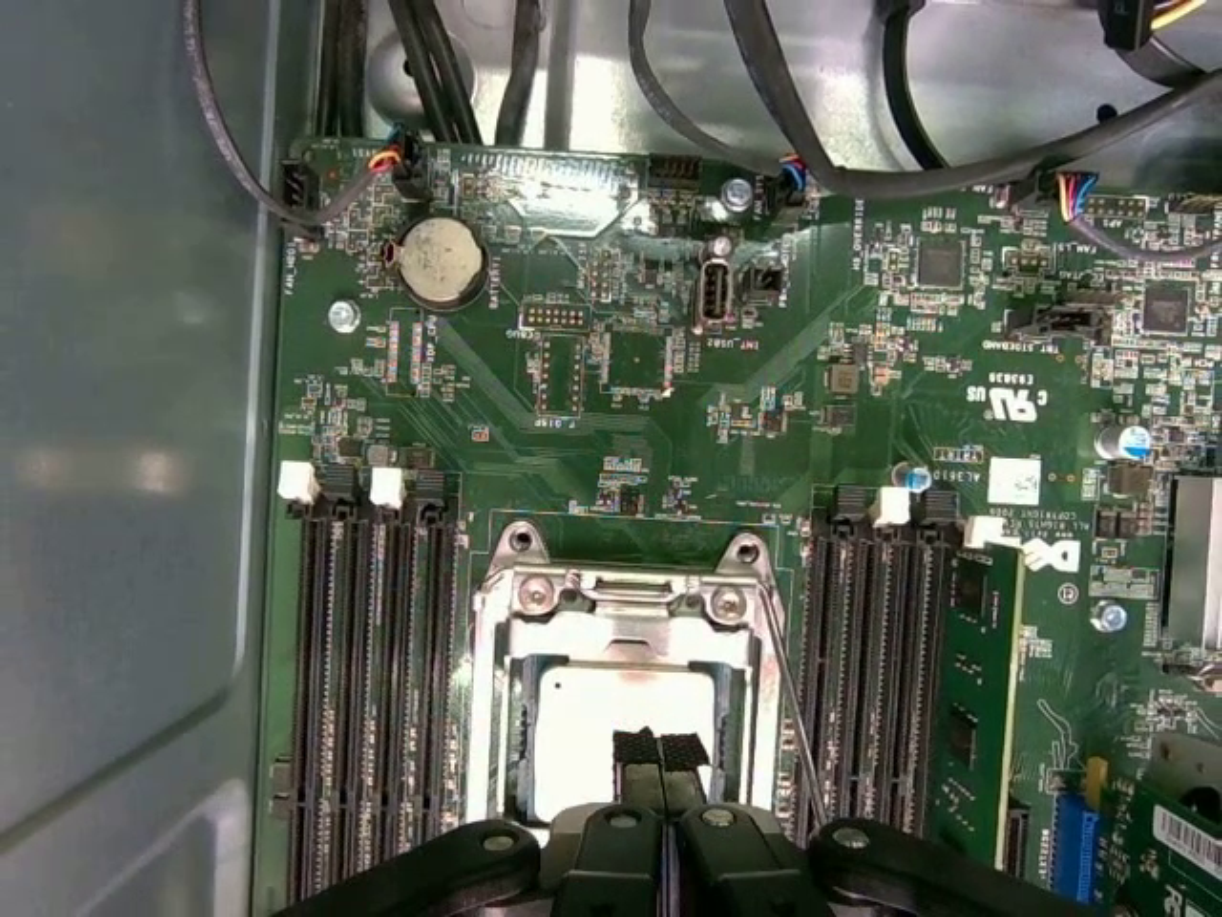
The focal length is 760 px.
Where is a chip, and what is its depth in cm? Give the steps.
Pixel: (1165, 314)
Opposite edges: (1166, 285), (1166, 333)
Span in the image = 333 - 285 = 48 px
Actual span ~ 1.2 cm
Distance from the camera = focal length * actual span / span in the image = 760 * 1.2 / 48 = 19.0 cm
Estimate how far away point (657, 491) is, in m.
0.19
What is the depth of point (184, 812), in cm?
15.9
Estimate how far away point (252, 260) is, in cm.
17.6
